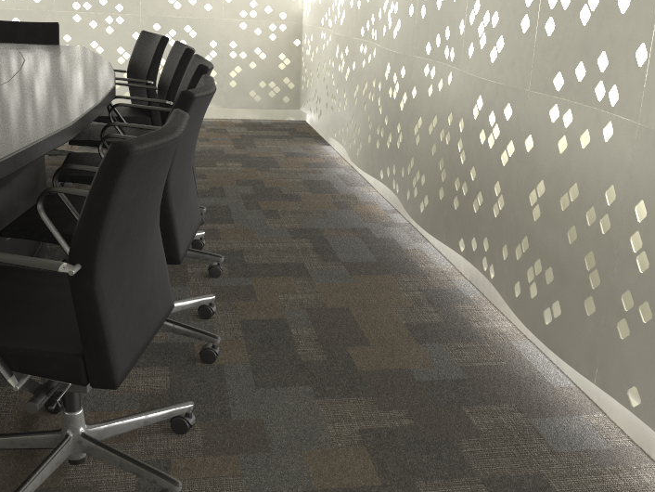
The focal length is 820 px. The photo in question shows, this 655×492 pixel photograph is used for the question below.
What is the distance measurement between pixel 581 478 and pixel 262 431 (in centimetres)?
74

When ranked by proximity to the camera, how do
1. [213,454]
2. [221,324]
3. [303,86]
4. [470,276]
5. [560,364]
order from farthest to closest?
[303,86] → [470,276] → [221,324] → [560,364] → [213,454]

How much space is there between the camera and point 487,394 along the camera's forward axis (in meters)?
2.19

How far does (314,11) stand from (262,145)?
1048mm

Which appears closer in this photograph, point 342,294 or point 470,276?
point 342,294

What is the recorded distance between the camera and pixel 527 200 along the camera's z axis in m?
2.42

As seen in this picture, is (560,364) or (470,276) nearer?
(560,364)

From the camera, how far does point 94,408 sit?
2025 mm

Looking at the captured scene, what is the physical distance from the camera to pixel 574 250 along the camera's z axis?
6.99ft

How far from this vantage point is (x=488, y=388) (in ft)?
7.30

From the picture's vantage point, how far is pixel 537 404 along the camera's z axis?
84.7 inches

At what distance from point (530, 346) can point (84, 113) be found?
1464mm

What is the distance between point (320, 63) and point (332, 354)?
3.61 metres

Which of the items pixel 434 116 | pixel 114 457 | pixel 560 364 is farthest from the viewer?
pixel 434 116

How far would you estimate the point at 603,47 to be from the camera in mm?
2018

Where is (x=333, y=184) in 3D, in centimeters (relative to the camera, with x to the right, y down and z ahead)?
(3, -34, 452)

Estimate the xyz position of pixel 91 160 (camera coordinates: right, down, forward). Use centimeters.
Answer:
(-84, -30, 295)

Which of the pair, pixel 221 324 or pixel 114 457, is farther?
pixel 221 324

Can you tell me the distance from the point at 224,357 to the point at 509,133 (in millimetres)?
1095

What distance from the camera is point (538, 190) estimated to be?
2503 millimetres

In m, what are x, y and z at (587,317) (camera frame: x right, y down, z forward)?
(0.66, 0.18, 2.06)

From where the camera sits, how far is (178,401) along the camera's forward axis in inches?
82.0

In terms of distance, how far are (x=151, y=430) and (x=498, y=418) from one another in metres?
0.86
